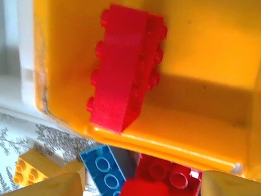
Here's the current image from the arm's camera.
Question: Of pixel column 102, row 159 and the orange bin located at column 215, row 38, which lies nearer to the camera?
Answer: Should be the orange bin located at column 215, row 38.

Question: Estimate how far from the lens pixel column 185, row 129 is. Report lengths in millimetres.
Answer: 151 mm, roughly.

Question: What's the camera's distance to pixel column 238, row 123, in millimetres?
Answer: Approximately 161 mm.

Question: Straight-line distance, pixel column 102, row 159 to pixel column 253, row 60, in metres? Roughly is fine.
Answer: About 0.14 m apart.

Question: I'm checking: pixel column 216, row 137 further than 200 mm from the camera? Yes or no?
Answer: No.

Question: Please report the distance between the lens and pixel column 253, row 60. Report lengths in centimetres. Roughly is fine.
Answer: I'd say 15 cm.

